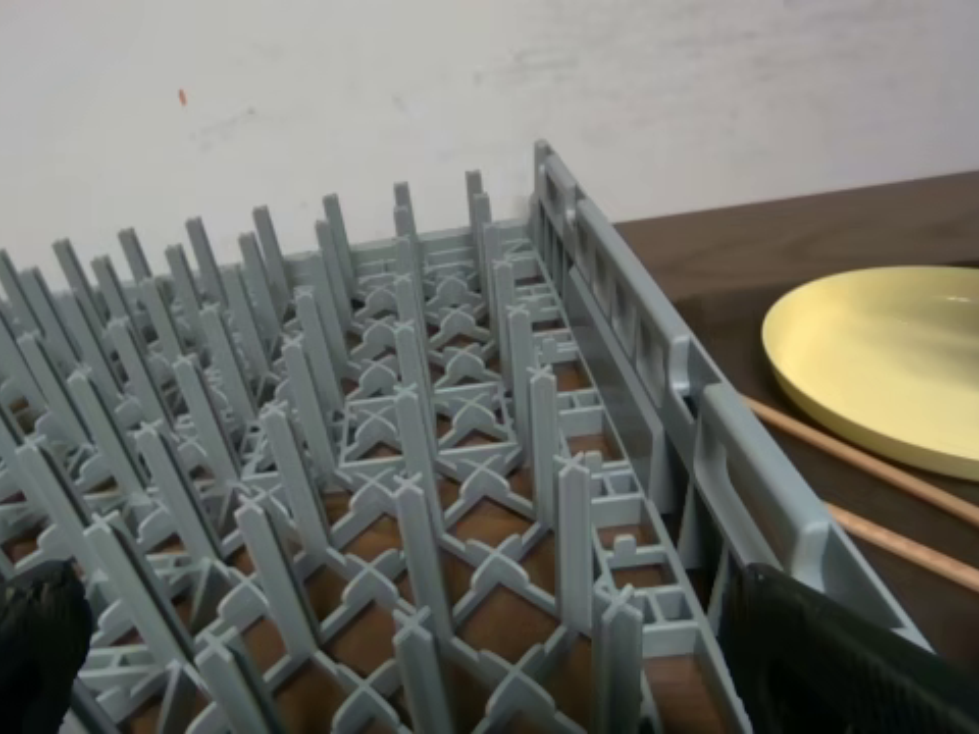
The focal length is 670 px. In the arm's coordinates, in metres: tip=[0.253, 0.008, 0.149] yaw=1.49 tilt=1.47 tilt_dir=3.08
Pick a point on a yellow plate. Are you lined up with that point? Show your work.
Yellow plate: pixel (906, 345)
Where the gripper would land if lowered straight down: below the picture
Gap right in the picture ≈ 0.265 m
Gap up in the picture ≈ 0.255 m
Picture right, in the arm's axes = (cos(yaw), sin(yaw)) = (cos(1.49), sin(1.49)) = (0.081, 0.997)
Picture up, in the arm's axes = (-sin(yaw), cos(yaw)) = (-0.997, 0.081)
Move = gap right · picture right + gap up · picture up = 0.265 · (0.081, 0.997) + 0.255 · (-0.997, 0.081) = (-0.233, 0.285) m
New position = tip + move = (0.253, 0.008) + (-0.233, 0.285) = (0.020, 0.293) m
Distance to move = √((-0.233)² + 0.285²) = 0.368 m
Lined up (within 0.02 m)? 0.368 ≥ 0.02, so no
